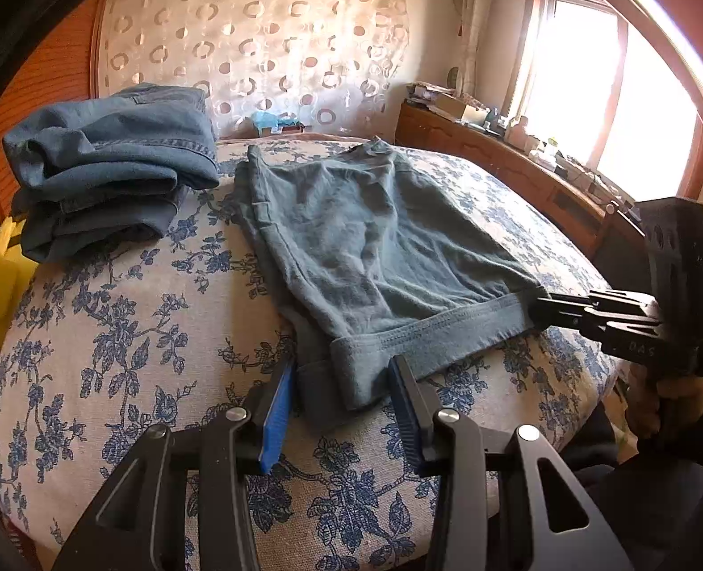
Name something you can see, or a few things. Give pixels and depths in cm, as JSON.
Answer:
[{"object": "floral bedspread", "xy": [126, 318], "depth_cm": 12.8}]

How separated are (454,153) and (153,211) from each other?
194.1 centimetres

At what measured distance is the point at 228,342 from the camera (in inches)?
5.34

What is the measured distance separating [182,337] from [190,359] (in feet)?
0.05

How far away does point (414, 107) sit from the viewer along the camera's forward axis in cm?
190.6

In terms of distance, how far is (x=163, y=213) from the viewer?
0.17m

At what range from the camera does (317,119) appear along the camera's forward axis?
190.3 centimetres

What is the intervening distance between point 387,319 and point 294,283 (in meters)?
0.05

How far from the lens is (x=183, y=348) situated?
4.96 inches

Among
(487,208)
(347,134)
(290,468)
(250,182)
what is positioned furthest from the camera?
(347,134)

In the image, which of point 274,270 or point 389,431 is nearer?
point 389,431

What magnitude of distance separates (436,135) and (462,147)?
287 mm

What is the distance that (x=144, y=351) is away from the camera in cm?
11.7

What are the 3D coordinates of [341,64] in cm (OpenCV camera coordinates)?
(-6.5, -172.2, 163.2)

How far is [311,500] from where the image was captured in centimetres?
8.7

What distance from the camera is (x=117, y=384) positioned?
99 mm

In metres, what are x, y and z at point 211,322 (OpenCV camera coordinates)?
(-0.080, 0.020, 0.142)

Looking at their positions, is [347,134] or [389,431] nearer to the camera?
[389,431]
